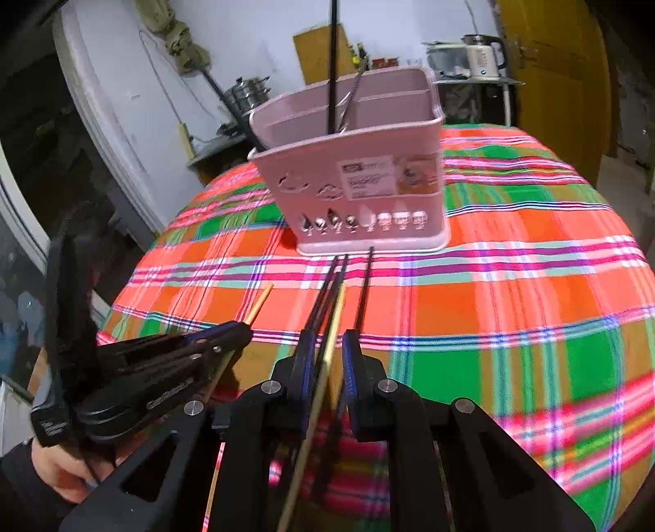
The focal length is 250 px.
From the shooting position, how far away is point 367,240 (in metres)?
0.21

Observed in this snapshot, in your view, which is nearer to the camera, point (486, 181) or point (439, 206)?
point (439, 206)

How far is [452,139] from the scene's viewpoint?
343 mm

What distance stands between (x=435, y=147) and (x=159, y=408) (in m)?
0.21

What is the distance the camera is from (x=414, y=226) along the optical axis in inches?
7.49

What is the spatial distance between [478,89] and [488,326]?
1.57 metres

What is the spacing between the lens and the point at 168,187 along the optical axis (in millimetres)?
1118

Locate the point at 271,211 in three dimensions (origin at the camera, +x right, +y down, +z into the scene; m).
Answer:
(-0.068, -0.079, 0.307)

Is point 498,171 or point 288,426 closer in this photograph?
point 288,426

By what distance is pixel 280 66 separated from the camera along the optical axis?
3.751 feet

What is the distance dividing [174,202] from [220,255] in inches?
47.06

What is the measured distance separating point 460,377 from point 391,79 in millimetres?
238

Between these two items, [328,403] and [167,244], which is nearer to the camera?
[328,403]

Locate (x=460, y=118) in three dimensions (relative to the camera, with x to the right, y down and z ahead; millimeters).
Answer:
(778, -907, 1097)

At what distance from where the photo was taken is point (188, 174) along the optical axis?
4.012 ft

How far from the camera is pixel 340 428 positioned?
0.418ft

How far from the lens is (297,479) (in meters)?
0.11
